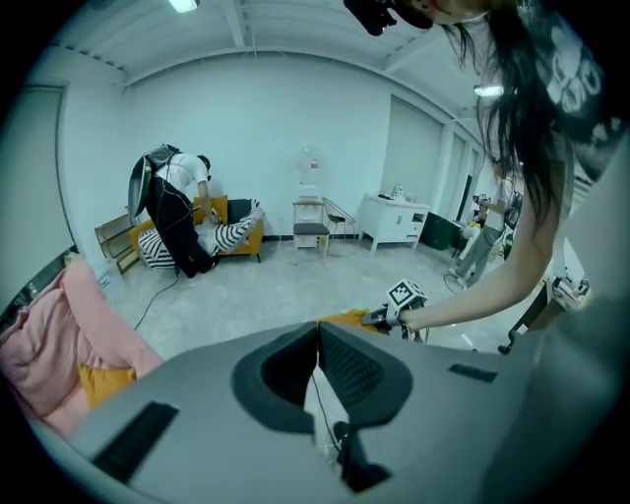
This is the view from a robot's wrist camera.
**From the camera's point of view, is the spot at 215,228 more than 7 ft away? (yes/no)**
no

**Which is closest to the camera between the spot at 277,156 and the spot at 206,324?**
spot at 206,324

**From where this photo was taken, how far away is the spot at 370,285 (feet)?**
4.8

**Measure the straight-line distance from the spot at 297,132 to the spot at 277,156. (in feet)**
1.3

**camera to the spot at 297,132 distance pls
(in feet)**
5.2

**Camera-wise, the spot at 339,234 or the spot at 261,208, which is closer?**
spot at 261,208

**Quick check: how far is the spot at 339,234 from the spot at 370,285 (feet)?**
3.7

